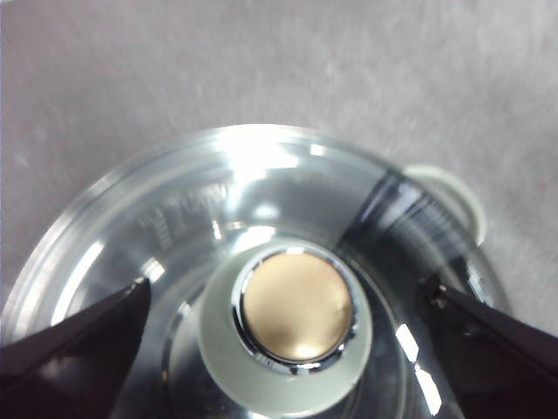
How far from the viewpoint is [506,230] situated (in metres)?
0.40

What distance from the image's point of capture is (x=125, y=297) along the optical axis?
0.371ft

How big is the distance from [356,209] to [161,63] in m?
0.30

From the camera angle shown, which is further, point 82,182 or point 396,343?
point 82,182

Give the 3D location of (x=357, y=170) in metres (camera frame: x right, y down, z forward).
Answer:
(0.045, -0.025, 0.248)

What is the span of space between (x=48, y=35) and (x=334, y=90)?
0.33 meters

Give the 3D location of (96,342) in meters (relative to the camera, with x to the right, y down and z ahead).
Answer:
(-0.047, 0.033, 0.099)

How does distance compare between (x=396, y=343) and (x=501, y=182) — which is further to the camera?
(x=501, y=182)

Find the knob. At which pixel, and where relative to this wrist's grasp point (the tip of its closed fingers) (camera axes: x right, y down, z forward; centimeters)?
(292, 371), offset (0.3, 2.9, 0.5)

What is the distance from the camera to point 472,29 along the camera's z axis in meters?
0.54

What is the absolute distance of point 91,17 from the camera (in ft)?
1.51

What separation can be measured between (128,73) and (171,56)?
52 mm

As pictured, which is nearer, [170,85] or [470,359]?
[470,359]

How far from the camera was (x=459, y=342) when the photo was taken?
0.11 meters

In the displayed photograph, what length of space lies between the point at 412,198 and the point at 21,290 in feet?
0.72

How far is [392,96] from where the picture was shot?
0.46 meters

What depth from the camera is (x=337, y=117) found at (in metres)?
0.44

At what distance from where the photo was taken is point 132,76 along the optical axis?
0.42 meters
